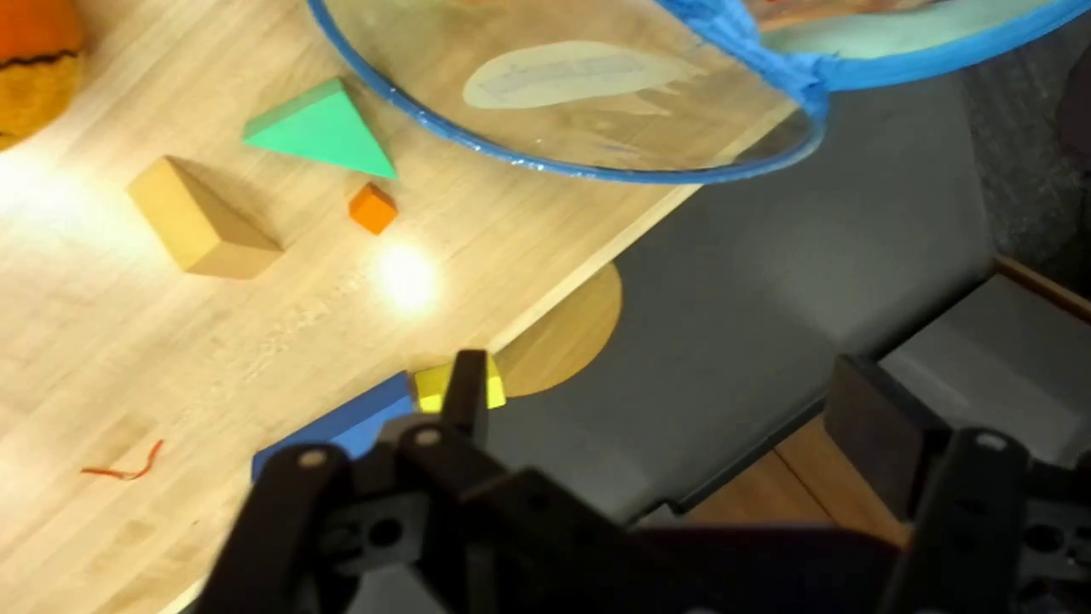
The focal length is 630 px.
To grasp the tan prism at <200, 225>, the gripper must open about 5.3 centimetres.
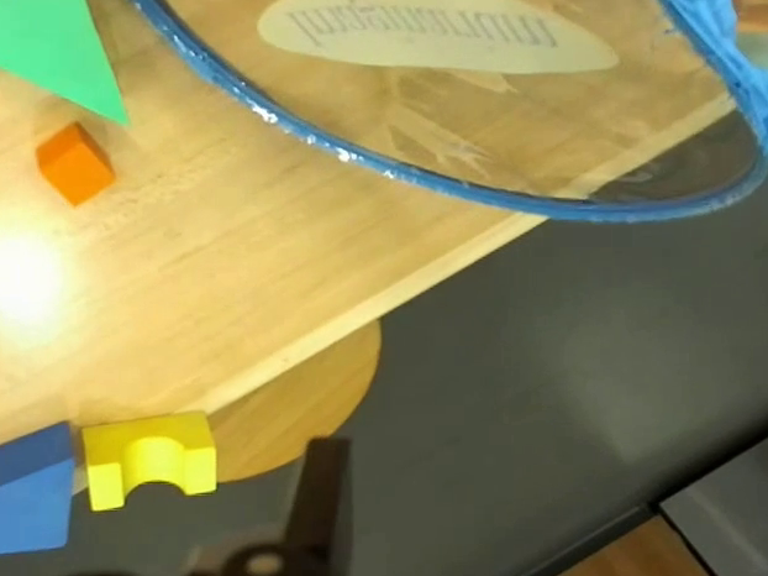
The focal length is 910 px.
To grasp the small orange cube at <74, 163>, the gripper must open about 3.0 centimetres.
